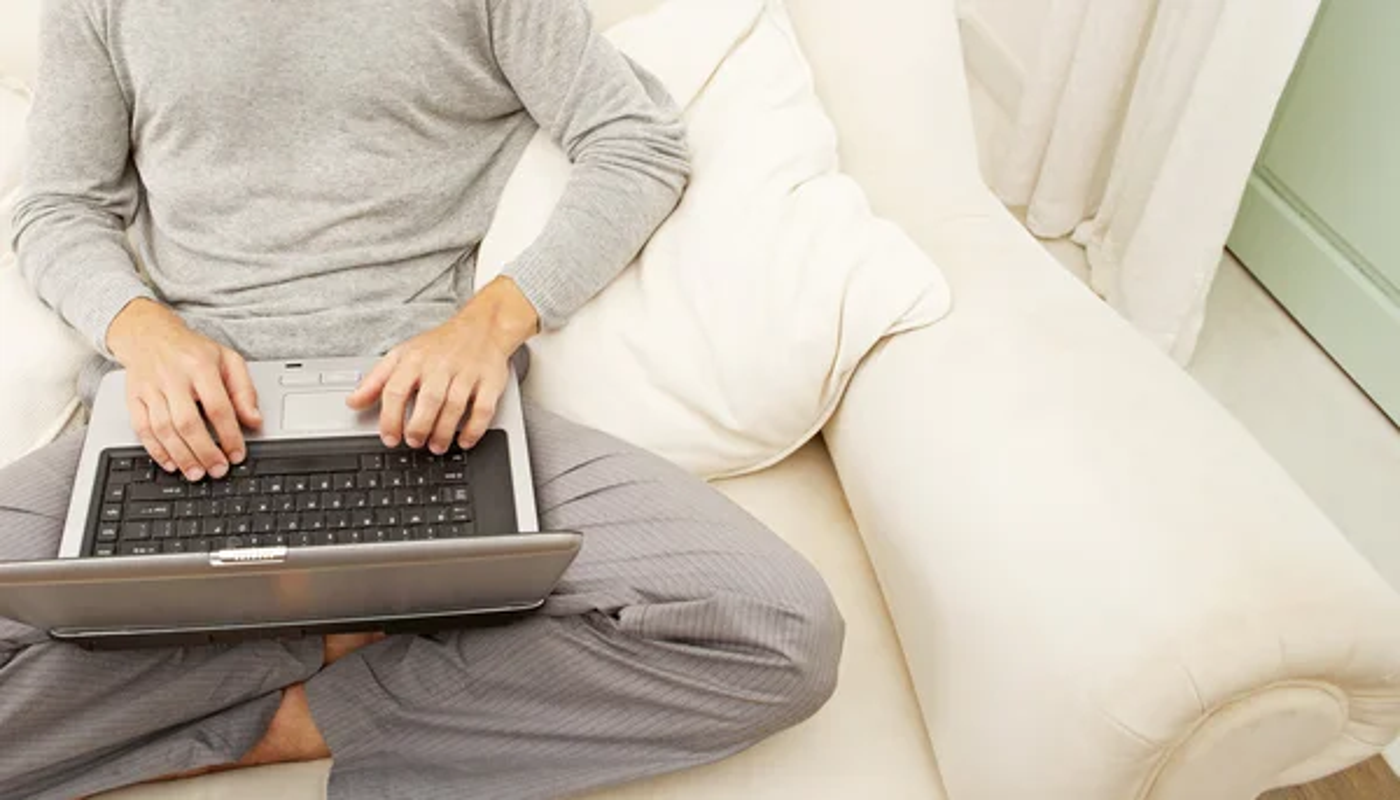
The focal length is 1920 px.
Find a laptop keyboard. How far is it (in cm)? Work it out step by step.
Position in the image: (288, 497)
Edges: (96, 511), (470, 488)
Size in the image = sqrt((470 - 96)^2 + (511 - 488)^2) = 375 px
Real size: about 29.1 cm
Depth = focal length * real size / size in the image = 1920 * 29.1 / 375 = 149.0 cm
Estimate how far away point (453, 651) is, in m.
1.505
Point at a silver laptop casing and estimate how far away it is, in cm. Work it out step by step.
Position in the image: (283, 416)
Edges: (87, 439), (521, 411)
Size in the image = sqrt((521 - 87)^2 + (439 - 411)^2) = 435 px
Real size: about 35.2 cm
Depth = focal length * real size / size in the image = 1920 * 35.2 / 435 = 155.4 cm
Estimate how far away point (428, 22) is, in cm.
166.8
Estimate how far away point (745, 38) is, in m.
1.820
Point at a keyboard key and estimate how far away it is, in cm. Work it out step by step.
Position in the image: (306, 465)
Edges: (253, 467), (358, 462)
Size in the image = sqrt((358 - 253)^2 + (467 - 462)^2) = 105 px
Real size: about 8.3 cm
Depth = focal length * real size / size in the image = 1920 * 8.3 / 105 = 151.8 cm
